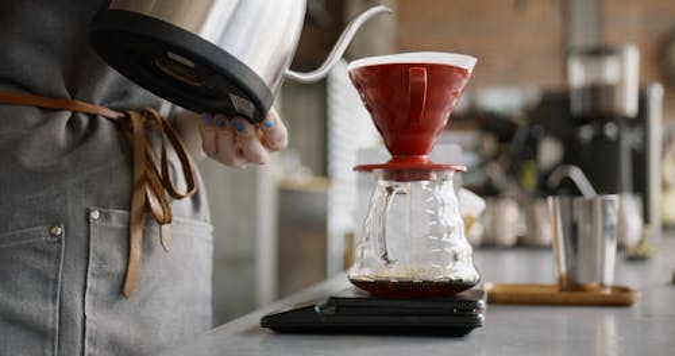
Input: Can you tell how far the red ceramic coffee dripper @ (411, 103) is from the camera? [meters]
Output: 1.159 m.
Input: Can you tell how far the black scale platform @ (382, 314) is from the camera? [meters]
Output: 1.101 m.
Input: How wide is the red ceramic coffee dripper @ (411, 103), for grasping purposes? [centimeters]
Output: 10.7 cm.
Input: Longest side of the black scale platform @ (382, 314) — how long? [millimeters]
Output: 189 mm.
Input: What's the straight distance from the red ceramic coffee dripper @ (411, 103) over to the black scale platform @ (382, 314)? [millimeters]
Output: 195 mm.
